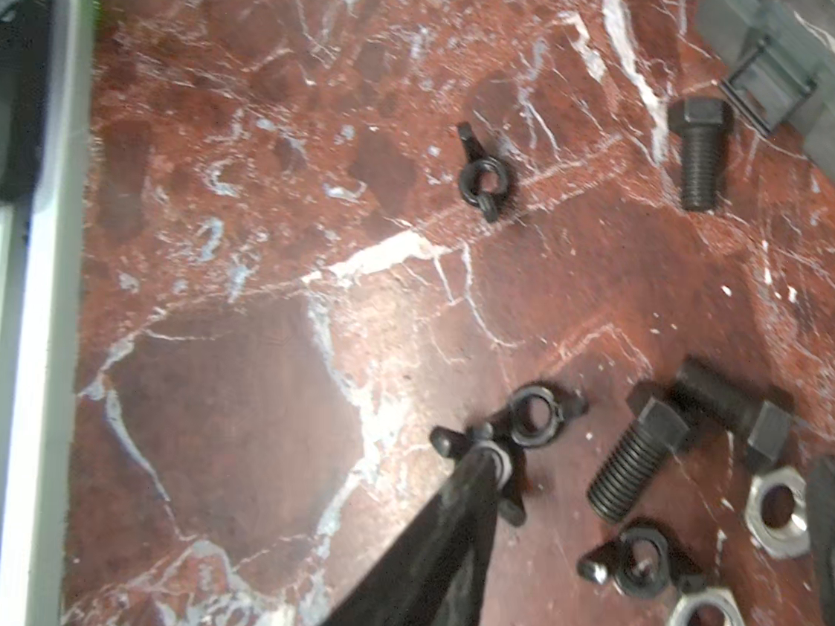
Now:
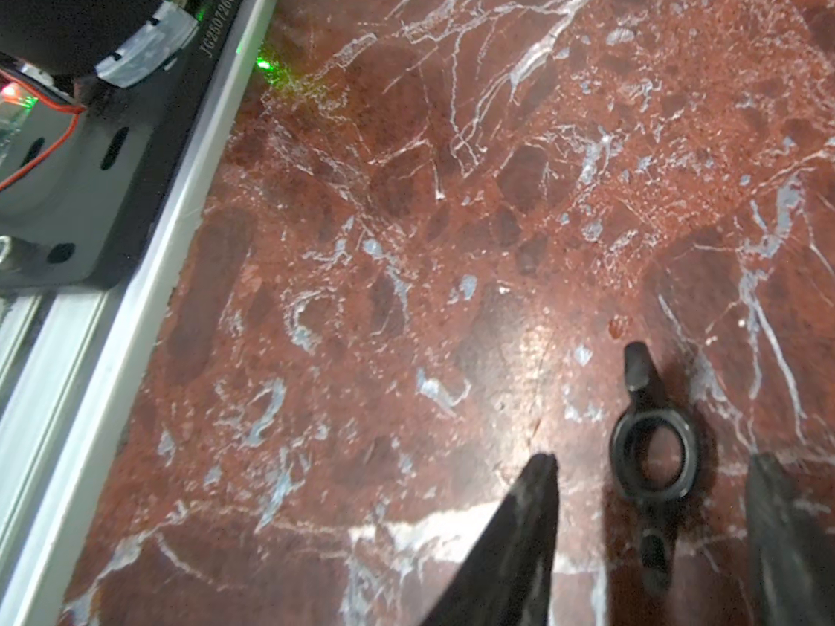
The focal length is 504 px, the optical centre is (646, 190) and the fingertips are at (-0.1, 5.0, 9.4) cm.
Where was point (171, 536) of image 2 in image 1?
[158, 327]
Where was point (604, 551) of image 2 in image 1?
[465, 236]
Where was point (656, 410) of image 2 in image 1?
[481, 159]
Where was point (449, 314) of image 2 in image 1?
[338, 150]
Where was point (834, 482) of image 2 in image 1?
[575, 173]
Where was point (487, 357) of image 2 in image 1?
[371, 166]
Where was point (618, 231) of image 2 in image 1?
[443, 82]
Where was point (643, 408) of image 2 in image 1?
[474, 159]
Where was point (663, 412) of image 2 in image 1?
[486, 161]
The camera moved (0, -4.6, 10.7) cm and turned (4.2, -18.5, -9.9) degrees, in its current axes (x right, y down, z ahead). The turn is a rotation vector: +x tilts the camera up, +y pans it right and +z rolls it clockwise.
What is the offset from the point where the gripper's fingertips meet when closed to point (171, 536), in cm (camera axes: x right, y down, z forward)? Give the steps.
Same point in image 1: (158, 327)
Lens distortion: small
With the camera's turn undone = (158, 327) rotated by (-4.2, 18.5, 9.9) degrees = (385, 277)
Parallax in y = 277 - 536 = -259 px
Pixels from centre = 277 - 190 = 87 px
Depth = (focal length * move down - pixels from centre * move ahead) / parallax = (504 * (-4.6) - 87 * 10.7) / (-259) = (-2318.4 - 930.9) / (-259) = -3249.3 / (-259) = 12.5 cm
Right of the camera ≈ -11.8 cm
Down from the camera ≈ 8.1 cm
From the fingertips = (right, down, depth) - fingertips = (-11.8, 8.1, 12.5) - (-0.1, 5.0, 9.4) = (-11.7, 3.1, 3.1) cm
Would closing now pinch that exact spot? no
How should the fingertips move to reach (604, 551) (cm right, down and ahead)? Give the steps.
Same point in image 1: (465, 236)
Lens distortion: small
With the camera's turn undone = (465, 236) rotated by (-4.2, 18.5, 9.9) degrees = (626, 253)
Parallax in y = 253 - 551 = -298 px
Pixels from centre = 253 - 190 = 63 px
Depth = (focal length * move down - pixels from centre * move ahead) / parallax = (504 * (-4.6) - 63 * 10.7) / (-298) = (-2318.4 - 674.1) / (-298) = -2992.5 / (-298) = 10.0 cm
Right of the camera ≈ -0.8 cm
Down from the camera ≈ 6.7 cm
From the fingertips = (right, down, depth) - fingertips = (-0.8, 6.7, 10.0) - (-0.1, 5.0, 9.4) = (-0.7, 1.7, 0.6) cm
Would closing now pinch that exact spot? maybe
